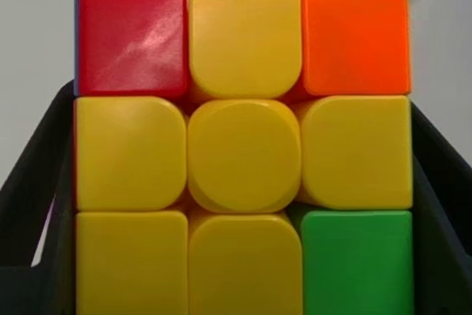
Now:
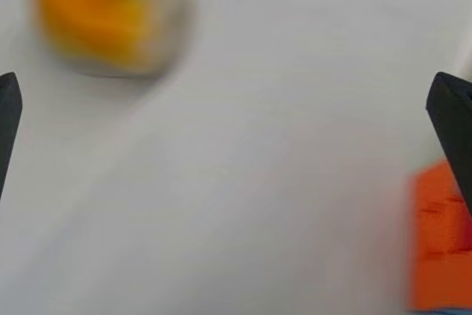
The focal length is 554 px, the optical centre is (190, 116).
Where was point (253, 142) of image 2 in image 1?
[41, 46]
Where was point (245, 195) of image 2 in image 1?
[37, 85]
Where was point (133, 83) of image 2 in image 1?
out of view
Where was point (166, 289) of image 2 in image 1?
out of view
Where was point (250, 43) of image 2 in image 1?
out of view
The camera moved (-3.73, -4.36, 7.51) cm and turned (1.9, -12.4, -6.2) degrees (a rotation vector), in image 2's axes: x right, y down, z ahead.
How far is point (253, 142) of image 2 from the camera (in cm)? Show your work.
Match in image 1: (41, 46)
Lens distortion: small
Without the rotation = (41, 46) rotated by (-1.9, 12.4, 6.2) degrees = (171, 58)
Shift in y = 58 - 142 = -84 px
Pixels from centre = 58 - 116 = -58 px
Depth = (focal length * move down - pixels from centre * move ahead) / shift = (554 * (-4.36) - (-58) * 7.51) / (-84) = (-2415.44 - (-435.58)) / (-84) = -1979.86 / (-84) = 23.6 cm
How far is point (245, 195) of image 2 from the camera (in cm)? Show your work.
Match in image 1: (37, 85)
Lens distortion: small
Without the rotation = (37, 85) rotated by (-1.9, 12.4, 6.2) degrees = (164, 95)
Shift in y = 95 - 195 = -100 px
Pixels from centre = 95 - 116 = -21 px
Depth = (focal length * move down - pixels from centre * move ahead) / shift = (554 * (-4.36) - (-21) * 7.51) / (-100) = (-2415.44 - (-157.71)) / (-100) = -2257.73 / (-100) = 22.6 cm
